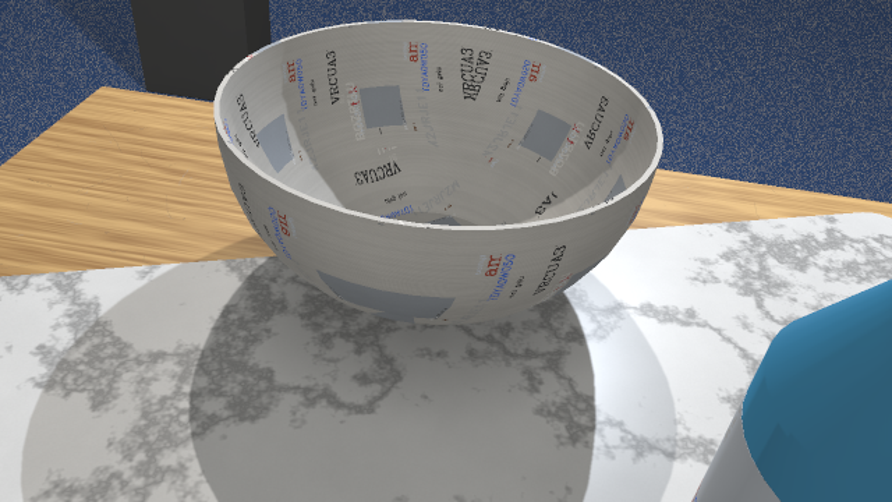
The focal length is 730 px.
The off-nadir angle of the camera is 53°.
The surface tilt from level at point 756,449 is 89°.
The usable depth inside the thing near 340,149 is 0.083 meters.
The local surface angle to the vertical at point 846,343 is 30°.
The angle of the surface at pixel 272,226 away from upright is 10°.
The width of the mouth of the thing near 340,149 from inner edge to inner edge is 0.175 meters.
